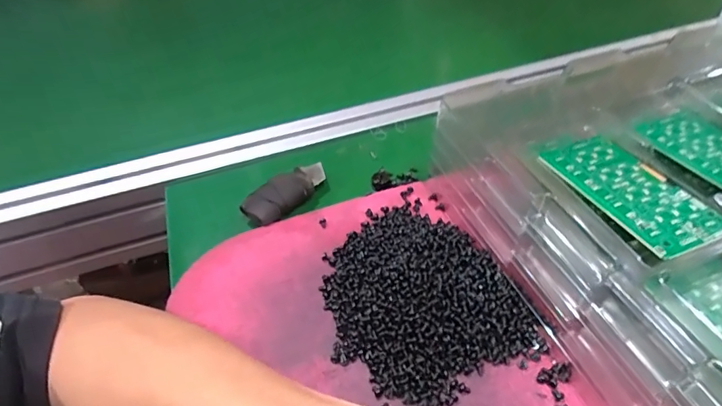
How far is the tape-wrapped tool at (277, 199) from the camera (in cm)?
36.7
